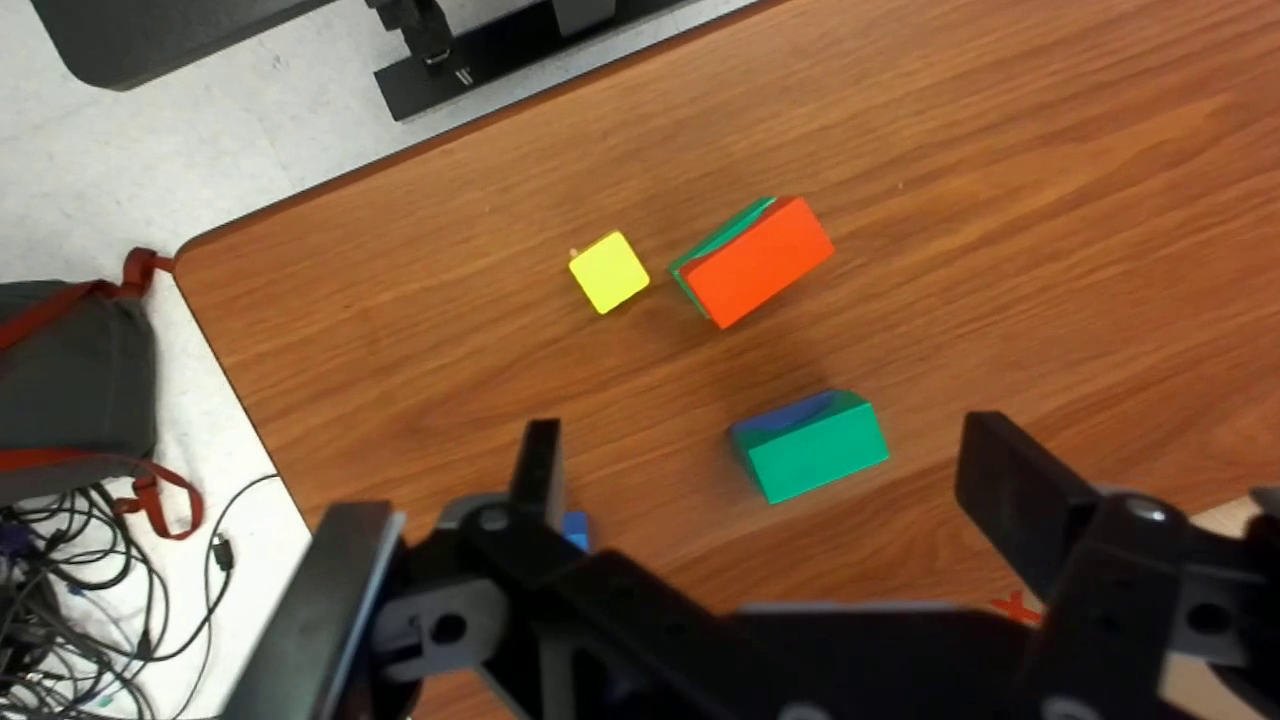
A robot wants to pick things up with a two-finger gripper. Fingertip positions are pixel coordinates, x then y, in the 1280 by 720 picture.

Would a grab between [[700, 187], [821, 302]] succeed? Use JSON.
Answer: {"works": true}

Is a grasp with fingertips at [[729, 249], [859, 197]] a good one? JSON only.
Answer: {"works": false, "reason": "finger_hits_object"}

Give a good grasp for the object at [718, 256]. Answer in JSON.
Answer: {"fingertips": [[712, 211], [774, 304]]}

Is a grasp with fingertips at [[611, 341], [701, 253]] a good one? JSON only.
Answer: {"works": false, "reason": "slips"}

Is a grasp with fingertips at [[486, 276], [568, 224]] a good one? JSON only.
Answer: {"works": false, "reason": "slips"}

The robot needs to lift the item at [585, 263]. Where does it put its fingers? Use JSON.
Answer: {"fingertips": [[575, 318], [635, 205]]}

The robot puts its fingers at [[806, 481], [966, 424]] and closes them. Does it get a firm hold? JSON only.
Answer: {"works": false, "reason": "slips"}

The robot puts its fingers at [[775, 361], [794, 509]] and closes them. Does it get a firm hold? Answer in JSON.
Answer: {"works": true}

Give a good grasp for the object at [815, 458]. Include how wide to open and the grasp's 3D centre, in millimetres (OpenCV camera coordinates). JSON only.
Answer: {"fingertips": [[768, 373], [808, 497]], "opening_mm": 71, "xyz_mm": [75, 38, 368]}

